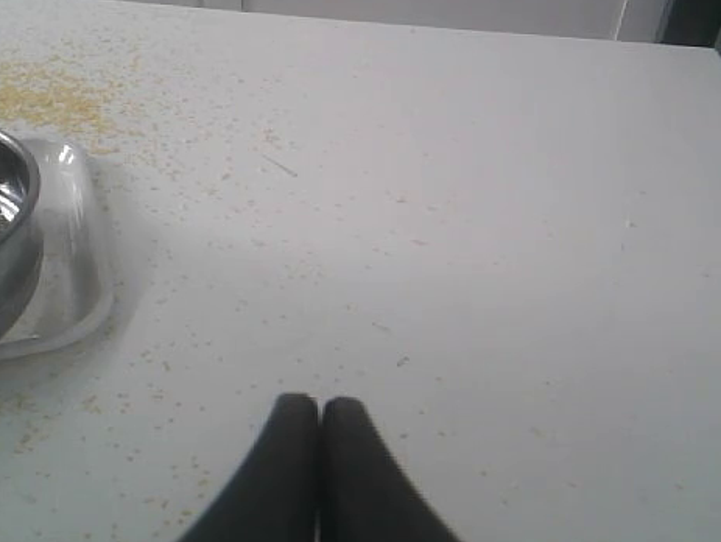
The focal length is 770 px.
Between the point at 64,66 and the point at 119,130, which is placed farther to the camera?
the point at 64,66

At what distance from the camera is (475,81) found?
0.603 meters

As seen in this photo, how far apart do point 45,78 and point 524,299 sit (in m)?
0.393

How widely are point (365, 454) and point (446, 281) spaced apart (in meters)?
0.316

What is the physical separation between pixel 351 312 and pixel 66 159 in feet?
0.698

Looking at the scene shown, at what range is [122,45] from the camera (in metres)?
0.617

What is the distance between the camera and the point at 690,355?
379mm

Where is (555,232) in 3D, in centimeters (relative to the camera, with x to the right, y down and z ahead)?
(11.2, -2.2, 45.1)

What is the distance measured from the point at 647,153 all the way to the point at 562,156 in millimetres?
59

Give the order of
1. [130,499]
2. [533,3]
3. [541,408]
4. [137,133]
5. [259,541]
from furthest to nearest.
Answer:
[533,3] > [137,133] > [541,408] > [130,499] > [259,541]

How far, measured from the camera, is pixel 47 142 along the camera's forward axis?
480 millimetres

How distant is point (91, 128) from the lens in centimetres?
51.1

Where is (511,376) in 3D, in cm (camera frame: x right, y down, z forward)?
(6.9, 4.8, 35.9)

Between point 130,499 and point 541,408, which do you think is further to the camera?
point 541,408

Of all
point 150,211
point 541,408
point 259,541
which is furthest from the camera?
point 150,211

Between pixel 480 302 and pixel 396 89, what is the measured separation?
246 millimetres

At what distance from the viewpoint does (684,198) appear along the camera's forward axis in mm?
488

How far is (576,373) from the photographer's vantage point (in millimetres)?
364

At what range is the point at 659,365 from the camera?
1.222 ft

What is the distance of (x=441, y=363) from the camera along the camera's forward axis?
362mm

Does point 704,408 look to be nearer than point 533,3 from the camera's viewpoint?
Yes

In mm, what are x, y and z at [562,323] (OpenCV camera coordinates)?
(100, 26, 390)

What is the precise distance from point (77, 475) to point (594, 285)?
0.271 metres
